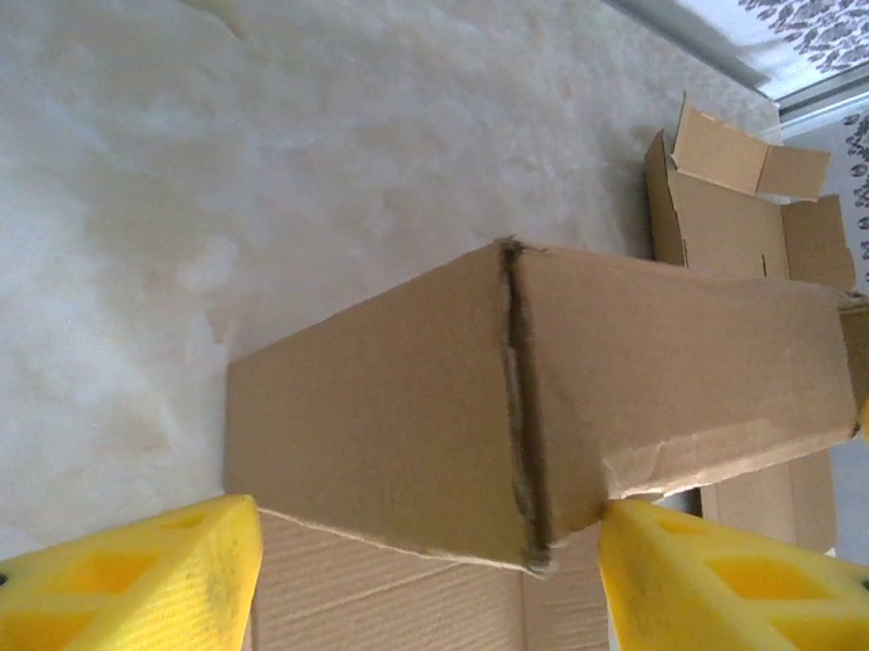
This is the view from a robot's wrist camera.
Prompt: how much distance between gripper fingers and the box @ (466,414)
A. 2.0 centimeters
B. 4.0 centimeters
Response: A.

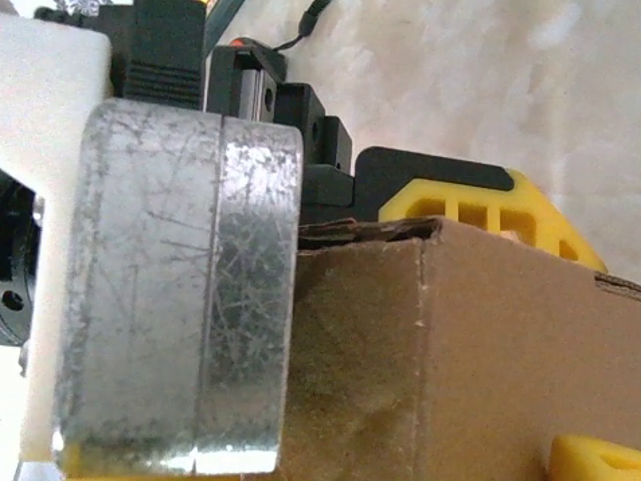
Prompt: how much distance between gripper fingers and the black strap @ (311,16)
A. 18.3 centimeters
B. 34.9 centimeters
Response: B.

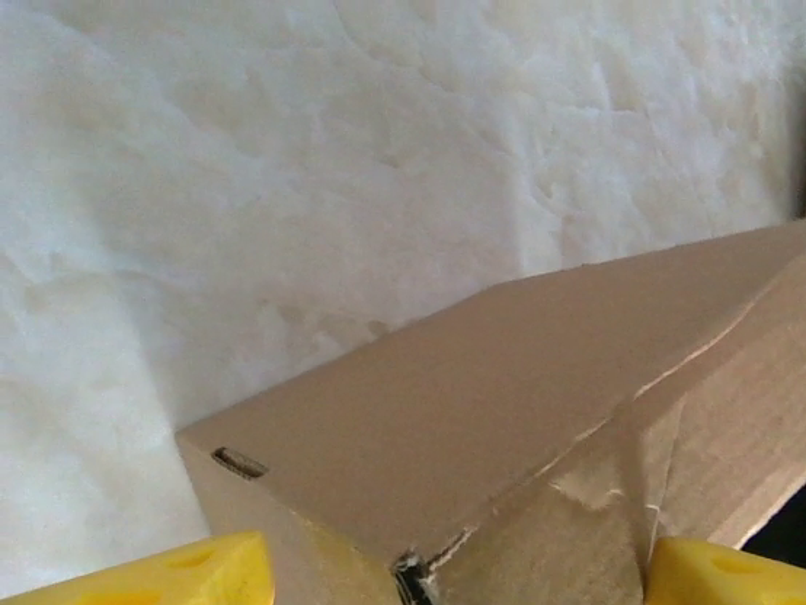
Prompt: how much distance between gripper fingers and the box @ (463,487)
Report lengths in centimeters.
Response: 1.6 centimeters

